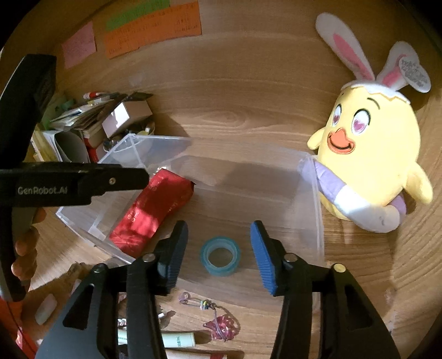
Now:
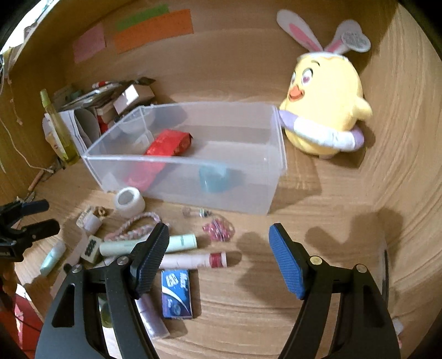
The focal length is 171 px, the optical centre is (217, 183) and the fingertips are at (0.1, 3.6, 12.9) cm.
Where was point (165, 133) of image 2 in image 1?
[160, 176]
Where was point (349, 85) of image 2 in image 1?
[409, 145]
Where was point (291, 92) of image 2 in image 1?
[332, 136]
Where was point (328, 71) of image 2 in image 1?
[387, 119]
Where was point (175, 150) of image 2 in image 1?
[172, 205]
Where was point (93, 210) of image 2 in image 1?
[78, 269]
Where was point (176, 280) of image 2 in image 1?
out of view
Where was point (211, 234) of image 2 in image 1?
[213, 331]
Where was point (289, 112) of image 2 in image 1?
[330, 172]
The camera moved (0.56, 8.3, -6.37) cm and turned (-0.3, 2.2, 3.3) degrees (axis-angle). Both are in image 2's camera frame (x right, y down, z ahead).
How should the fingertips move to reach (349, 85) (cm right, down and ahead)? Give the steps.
Same point in image 1: (409, 145)
Lens distortion: too large to triangulate
Depth ~ 14.7 cm
Right of the camera ~ 17.4 cm
Down from the camera ~ -13.0 cm
From the fingertips = (right, down, depth) - fingertips = (17.4, -13.0, 14.7) - (0.1, 3.6, 12.9) = (17.3, -16.6, 1.8) cm
Would the fingertips close on that exact spot? no
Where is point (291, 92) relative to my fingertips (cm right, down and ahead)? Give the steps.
Same point in image 1: (332, 136)
Lens distortion: too large to triangulate
Depth ~ 22.8 cm
Right of the camera ~ 11.8 cm
Down from the camera ~ -14.7 cm
From the fingertips = (right, down, depth) - fingertips = (11.8, -14.7, 22.8) - (0.1, 3.6, 12.9) = (11.7, -18.3, 9.9) cm
Would the fingertips close on that exact spot? no
